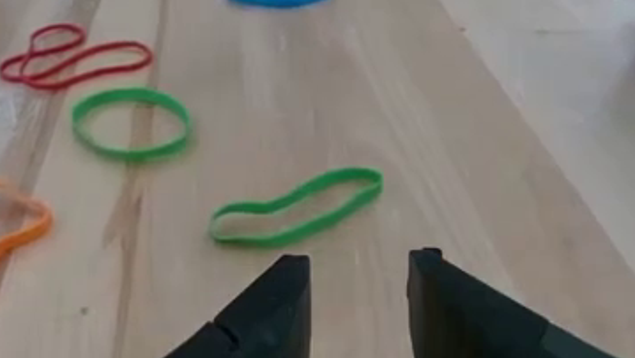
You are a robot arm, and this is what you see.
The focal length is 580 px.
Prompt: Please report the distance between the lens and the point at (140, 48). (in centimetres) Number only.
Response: 34.2

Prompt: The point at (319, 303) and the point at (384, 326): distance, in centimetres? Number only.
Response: 2.5

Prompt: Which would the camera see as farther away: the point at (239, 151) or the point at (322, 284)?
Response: point at (239, 151)

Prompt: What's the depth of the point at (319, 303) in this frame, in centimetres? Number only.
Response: 20.8

